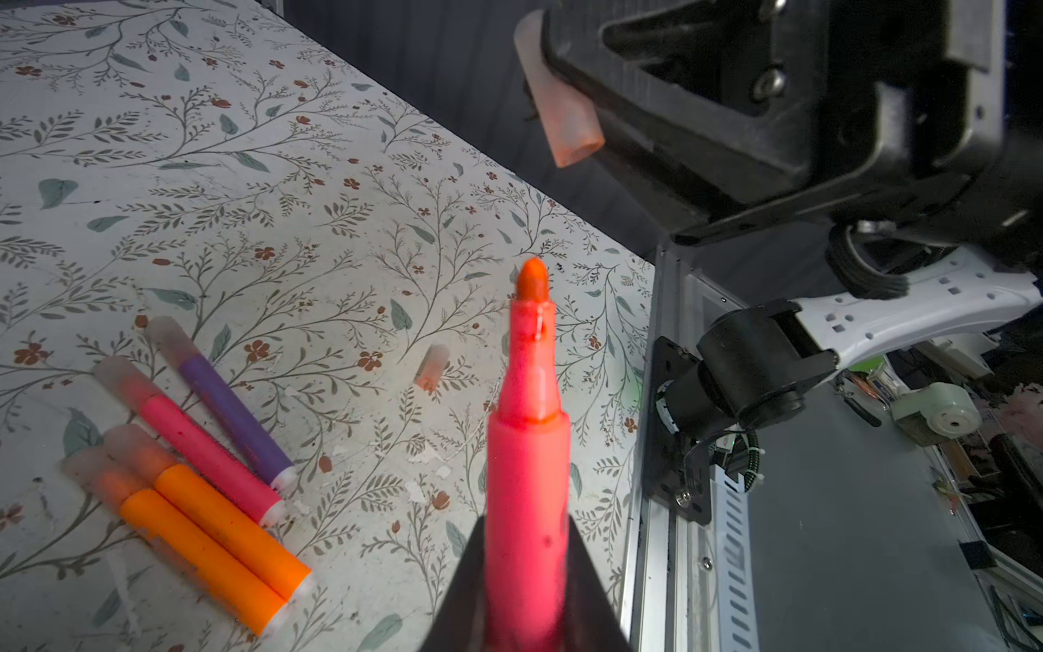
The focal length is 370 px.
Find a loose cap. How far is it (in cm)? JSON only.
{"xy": [433, 368], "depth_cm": 30.5}
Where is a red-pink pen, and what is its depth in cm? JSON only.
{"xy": [528, 452], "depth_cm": 6.0}
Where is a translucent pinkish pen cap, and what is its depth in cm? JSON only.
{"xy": [558, 107], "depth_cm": 10.4}
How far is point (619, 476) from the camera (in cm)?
32.9
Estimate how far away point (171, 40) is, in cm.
40.1
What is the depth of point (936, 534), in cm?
48.3
